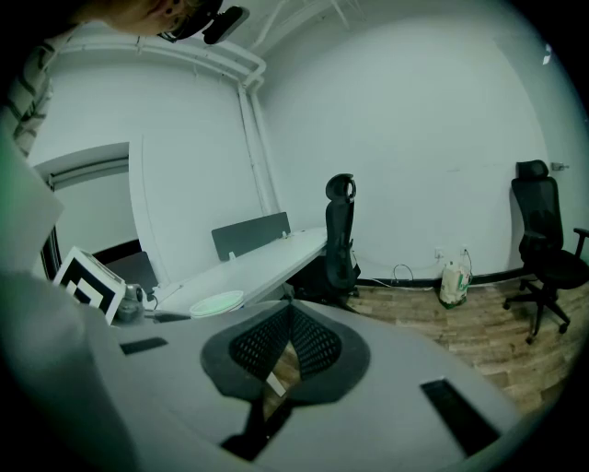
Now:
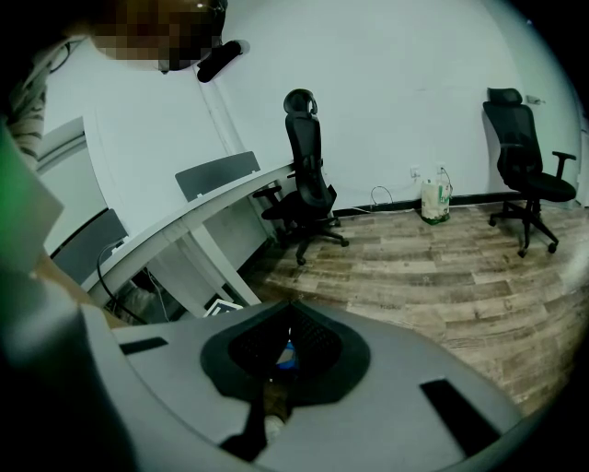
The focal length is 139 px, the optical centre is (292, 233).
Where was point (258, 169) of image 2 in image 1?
[288, 231]
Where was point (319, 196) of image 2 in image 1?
[344, 276]
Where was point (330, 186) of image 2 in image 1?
[356, 266]
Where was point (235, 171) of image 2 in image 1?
[267, 232]
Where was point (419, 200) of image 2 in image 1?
[439, 280]
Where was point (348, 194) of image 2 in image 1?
[371, 265]
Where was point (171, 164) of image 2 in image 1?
[209, 215]
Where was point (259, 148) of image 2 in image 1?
[292, 207]
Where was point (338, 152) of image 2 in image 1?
[367, 226]
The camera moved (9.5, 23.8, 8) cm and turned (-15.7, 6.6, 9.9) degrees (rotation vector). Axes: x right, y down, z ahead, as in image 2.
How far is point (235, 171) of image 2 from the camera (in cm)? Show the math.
Match in image 1: (267, 232)
Lens distortion: too large to triangulate
Estimated depth ≈ 110.2 cm
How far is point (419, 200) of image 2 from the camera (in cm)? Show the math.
Match in image 1: (439, 280)
Lens distortion: too large to triangulate
Estimated depth ≈ 105.2 cm
